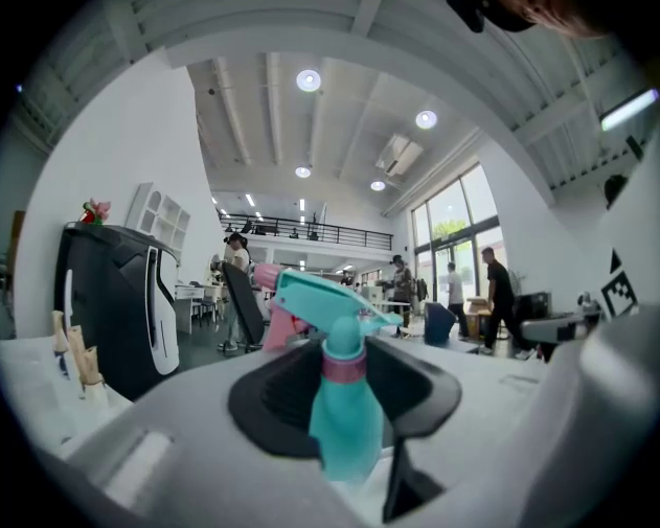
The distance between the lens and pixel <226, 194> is 224 in.
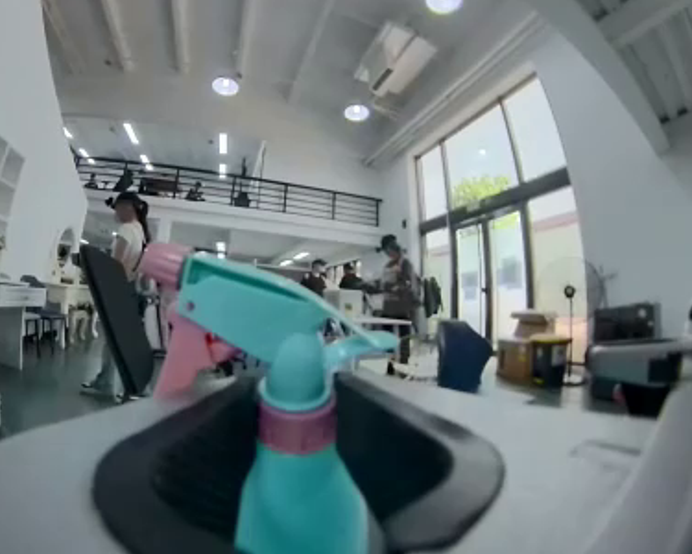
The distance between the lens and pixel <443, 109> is 188 in.
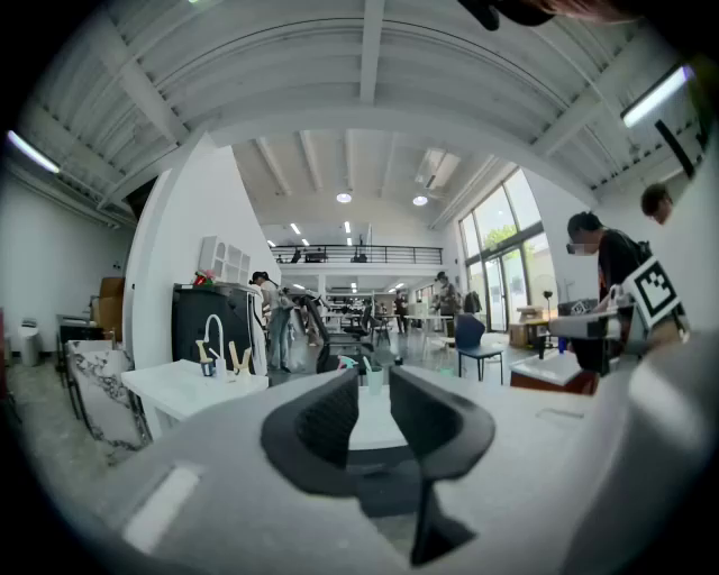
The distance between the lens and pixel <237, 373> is 26 in.
